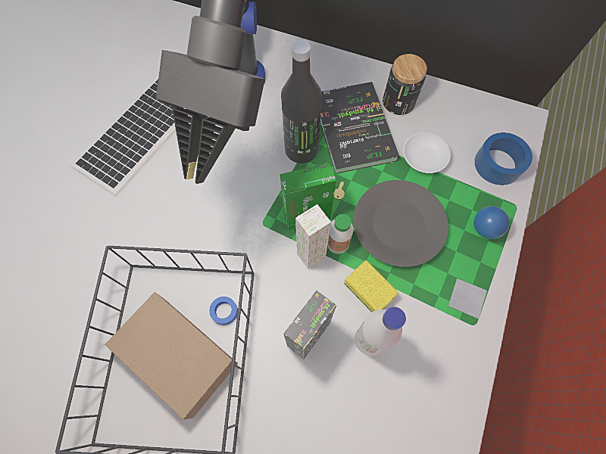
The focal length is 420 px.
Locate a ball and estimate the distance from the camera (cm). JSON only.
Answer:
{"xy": [491, 222], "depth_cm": 82.7}

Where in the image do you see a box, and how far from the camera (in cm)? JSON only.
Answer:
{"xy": [309, 324], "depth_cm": 64.5}

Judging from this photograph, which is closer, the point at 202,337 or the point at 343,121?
the point at 202,337

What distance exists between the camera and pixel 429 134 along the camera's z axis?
0.948 meters

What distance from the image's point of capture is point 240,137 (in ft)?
3.197

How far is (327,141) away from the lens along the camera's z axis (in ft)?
3.104

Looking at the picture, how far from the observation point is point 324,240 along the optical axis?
0.755m

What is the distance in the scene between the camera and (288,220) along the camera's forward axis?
33.11 inches

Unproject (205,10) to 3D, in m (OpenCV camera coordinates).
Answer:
(-0.103, -0.230, 0.451)

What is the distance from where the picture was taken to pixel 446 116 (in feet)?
3.268

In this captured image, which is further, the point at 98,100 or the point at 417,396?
the point at 98,100

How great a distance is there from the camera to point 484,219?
83.6 centimetres

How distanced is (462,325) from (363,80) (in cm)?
61.1

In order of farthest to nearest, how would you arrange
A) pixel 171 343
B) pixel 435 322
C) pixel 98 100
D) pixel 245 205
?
1. pixel 98 100
2. pixel 245 205
3. pixel 435 322
4. pixel 171 343

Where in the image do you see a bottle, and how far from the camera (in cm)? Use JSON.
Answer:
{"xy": [301, 107], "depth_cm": 77.1}

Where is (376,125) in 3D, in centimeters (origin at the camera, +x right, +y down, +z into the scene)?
(16.5, -22.9, 96.0)

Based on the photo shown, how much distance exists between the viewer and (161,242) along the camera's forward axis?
2.880 feet

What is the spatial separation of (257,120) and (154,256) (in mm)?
387

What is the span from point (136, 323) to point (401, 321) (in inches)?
18.03

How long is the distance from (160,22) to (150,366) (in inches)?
34.26
